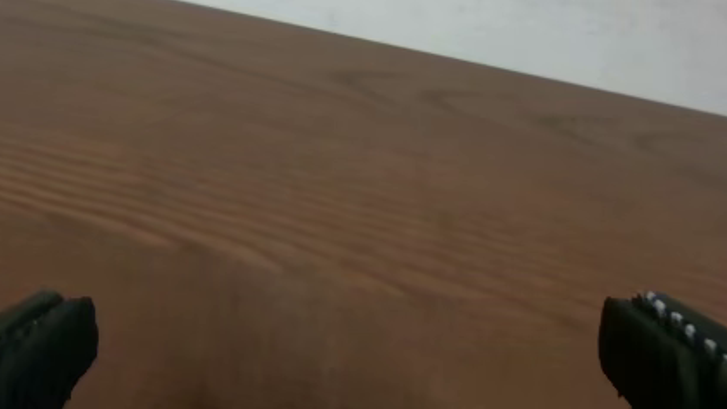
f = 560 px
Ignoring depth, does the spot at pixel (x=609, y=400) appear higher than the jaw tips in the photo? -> No.
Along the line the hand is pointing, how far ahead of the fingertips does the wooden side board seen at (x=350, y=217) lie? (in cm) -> 24.9 cm.
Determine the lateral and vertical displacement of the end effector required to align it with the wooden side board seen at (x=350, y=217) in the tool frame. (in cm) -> Left 0.1 cm, down 15.3 cm.
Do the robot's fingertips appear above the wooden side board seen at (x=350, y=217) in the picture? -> No.
